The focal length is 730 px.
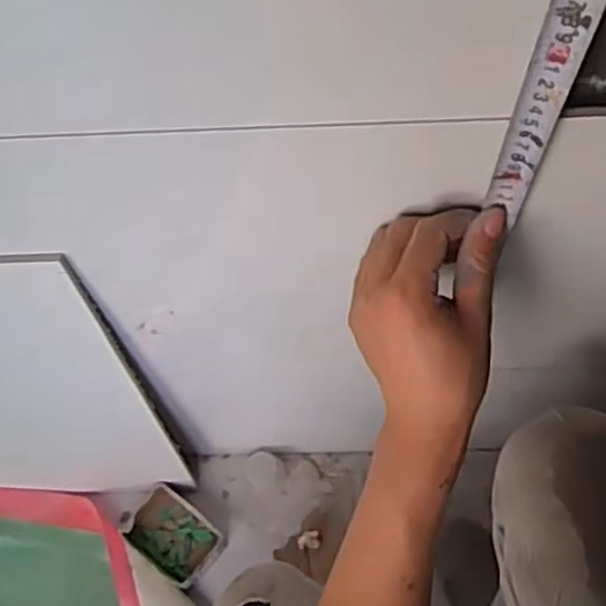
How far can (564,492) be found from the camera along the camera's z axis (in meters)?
0.526

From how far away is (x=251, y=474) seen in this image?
1.036 m

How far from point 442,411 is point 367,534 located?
0.300 feet

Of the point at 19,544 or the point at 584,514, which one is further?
the point at 19,544

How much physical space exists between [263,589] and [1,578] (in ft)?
1.540

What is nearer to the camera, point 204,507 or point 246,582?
point 246,582

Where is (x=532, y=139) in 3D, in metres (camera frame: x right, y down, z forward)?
(0.128, -0.091, 0.409)

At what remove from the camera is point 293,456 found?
106.8 cm

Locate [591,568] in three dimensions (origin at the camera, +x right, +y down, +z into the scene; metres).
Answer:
(0.199, 0.183, 0.513)

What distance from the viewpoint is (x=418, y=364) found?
1.492 ft

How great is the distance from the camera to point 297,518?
104.8 centimetres

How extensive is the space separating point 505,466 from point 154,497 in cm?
60.6

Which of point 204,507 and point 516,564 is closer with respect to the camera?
point 516,564

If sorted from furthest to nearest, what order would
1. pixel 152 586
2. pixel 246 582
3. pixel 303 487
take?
pixel 303 487
pixel 152 586
pixel 246 582

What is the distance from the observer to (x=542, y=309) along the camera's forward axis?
2.534 ft

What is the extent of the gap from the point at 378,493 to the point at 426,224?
173 mm

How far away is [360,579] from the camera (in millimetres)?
456

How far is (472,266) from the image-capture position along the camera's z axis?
46.7cm

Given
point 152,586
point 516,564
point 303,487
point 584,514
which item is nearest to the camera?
point 584,514

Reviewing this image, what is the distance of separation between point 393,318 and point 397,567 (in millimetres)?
151

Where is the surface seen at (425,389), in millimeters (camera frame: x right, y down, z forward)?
(76, 54, 458)

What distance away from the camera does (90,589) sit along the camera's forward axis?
1009mm

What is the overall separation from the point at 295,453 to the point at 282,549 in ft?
0.434
